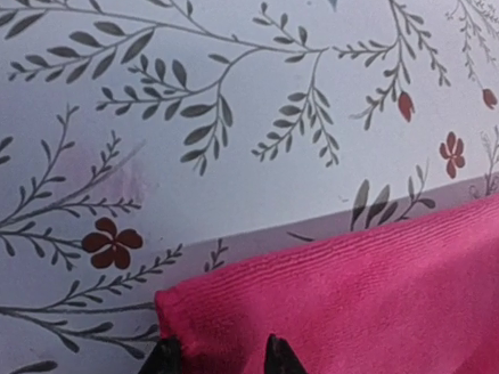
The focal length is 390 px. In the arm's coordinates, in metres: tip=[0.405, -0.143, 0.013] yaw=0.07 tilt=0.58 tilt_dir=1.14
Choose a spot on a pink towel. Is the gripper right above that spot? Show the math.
Pink towel: pixel (409, 319)
Spot straight below the gripper: (218, 348)
Gap right in the picture ≈ 0.068 m
Gap up in the picture ≈ -0.003 m
Picture right, in the arm's axes = (cos(yaw), sin(yaw)) = (cos(0.07), sin(0.07)) = (0.998, 0.070)
Picture up, in the arm's axes = (-sin(yaw), cos(yaw)) = (-0.070, 0.998)
Move = gap right × picture right + gap up × picture up = 0.068 × (0.998, 0.070) + (-0.003) × (-0.070, 0.998) = (0.068, 0.002) m
Target = tip + move = (0.405, -0.143) + (0.068, 0.002) = (0.473, -0.141) m
Distance to move = √(0.068² + 0.002²) = 0.068 m
Lined up (within 0.02 m)? 0.068 ≥ 0.02, so no
